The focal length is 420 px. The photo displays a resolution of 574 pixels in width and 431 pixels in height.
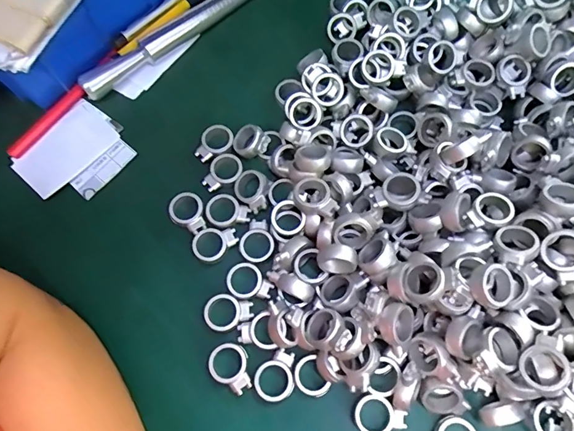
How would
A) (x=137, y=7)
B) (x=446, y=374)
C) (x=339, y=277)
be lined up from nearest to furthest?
1. (x=446, y=374)
2. (x=339, y=277)
3. (x=137, y=7)

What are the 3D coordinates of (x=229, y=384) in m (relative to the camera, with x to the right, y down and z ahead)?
(-0.038, 0.114, 0.284)

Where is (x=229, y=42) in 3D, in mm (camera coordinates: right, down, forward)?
(-55, -166, 405)

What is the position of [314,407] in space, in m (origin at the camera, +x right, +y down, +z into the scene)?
(0.018, 0.129, 0.283)

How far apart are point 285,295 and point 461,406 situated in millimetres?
136

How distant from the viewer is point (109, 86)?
0.379 m

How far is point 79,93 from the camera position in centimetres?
38.0

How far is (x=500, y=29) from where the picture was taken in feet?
1.113

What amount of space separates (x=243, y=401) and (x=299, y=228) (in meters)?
0.124

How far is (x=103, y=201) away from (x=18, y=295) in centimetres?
12.4

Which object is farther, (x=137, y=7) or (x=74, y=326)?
(x=137, y=7)

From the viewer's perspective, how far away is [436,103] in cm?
33.7

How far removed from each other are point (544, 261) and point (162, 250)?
265mm

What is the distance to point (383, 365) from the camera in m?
0.282

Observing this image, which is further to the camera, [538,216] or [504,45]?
[504,45]

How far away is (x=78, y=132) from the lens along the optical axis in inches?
14.48

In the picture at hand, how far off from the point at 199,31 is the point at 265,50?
2.52 inches

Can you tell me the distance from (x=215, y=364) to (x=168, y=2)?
332 millimetres

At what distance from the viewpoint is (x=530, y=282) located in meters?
0.256

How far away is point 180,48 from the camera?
39.2 cm

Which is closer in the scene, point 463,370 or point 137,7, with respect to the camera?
point 463,370

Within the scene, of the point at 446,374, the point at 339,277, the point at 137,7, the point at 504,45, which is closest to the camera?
the point at 446,374

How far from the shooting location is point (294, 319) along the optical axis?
0.283 metres
